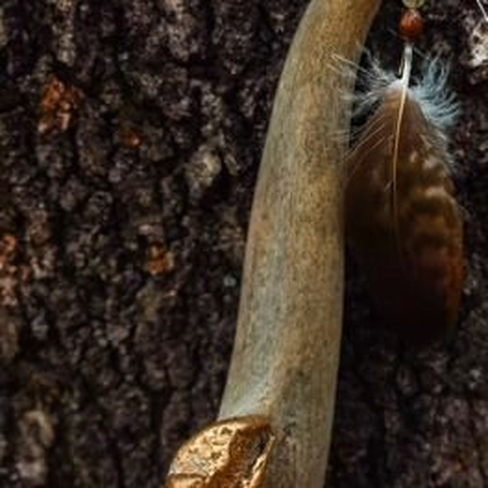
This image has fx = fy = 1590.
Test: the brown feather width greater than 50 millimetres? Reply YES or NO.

NO

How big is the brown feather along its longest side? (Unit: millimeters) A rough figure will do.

69

